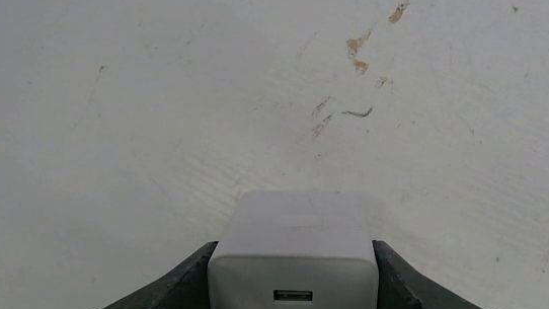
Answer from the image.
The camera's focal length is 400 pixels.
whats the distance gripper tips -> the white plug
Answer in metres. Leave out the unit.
0.026
